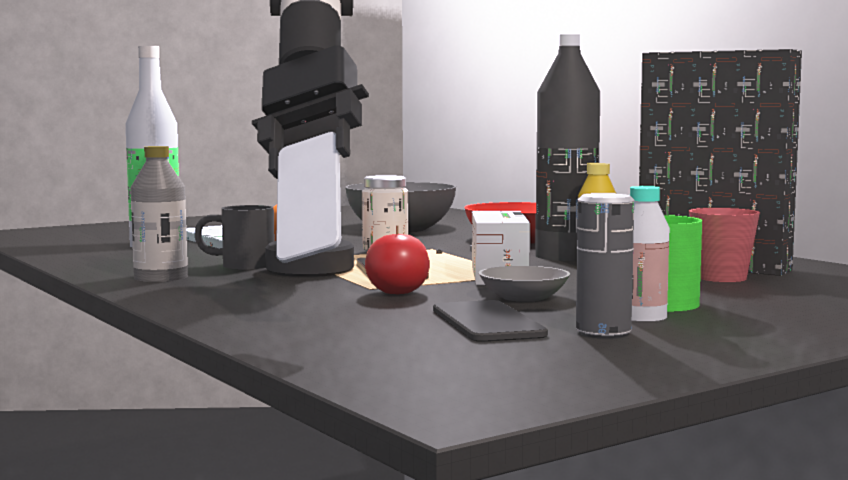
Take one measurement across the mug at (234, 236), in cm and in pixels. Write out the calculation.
Physical span: about 8.3 cm
Opposite edges: (234, 206), (234, 268)
Apparent span = 268 - 206 = 62 px
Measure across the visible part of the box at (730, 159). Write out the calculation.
Physical span: about 20.1 cm
Opposite edges: (639, 156), (796, 162)
Apparent span = sqrt((796 - 639)^2 + (162 - 156)^2) = 157 px
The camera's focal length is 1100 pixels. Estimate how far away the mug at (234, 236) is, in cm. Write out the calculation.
Depth = focal length * physical span / apparent span = 1100 * 8.3 / 62 = 147.3 cm
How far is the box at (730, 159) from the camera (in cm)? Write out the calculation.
Depth = focal length * physical span / apparent span = 1100 * 20.1 / 157 = 140.8 cm
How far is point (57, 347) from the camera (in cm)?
373.7
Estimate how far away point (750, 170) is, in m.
1.40
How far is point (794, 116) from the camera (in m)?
1.39
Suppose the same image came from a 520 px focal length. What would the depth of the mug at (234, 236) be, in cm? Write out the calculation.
Depth = focal length * physical span / apparent span = 520 * 8.3 / 62 = 69.6 cm
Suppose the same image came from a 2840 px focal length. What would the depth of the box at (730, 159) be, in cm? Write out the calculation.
Depth = focal length * physical span / apparent span = 2840 * 20.1 / 157 = 363.6 cm
